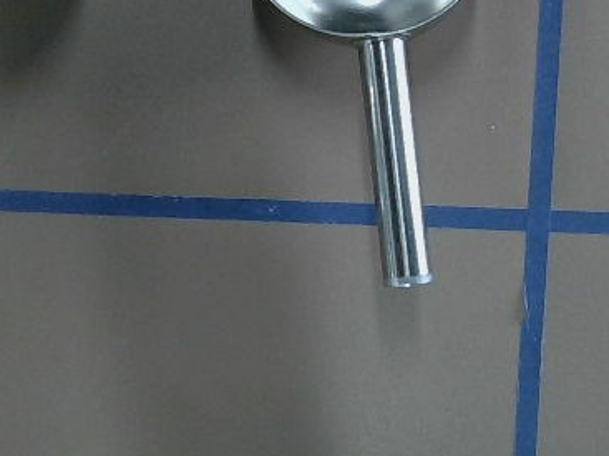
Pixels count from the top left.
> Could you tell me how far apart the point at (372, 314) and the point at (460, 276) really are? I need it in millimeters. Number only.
43
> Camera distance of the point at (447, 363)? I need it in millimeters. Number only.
347
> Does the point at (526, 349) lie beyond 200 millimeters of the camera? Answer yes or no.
yes
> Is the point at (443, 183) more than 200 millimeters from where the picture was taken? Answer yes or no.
yes
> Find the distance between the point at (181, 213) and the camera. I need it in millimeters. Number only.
348
